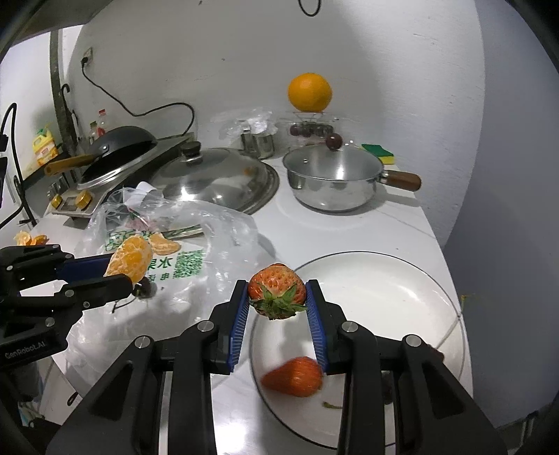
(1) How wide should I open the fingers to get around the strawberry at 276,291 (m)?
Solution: 0.030 m, roughly.
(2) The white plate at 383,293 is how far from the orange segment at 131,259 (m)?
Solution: Estimated: 0.230 m.
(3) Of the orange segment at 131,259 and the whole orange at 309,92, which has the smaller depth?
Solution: The orange segment is the nearer one.
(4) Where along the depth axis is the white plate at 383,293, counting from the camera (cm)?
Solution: 19.7 cm from the camera.
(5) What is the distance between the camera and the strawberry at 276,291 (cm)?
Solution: Its depth is about 10.7 cm.
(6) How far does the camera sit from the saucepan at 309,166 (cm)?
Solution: Roughly 35.3 cm.
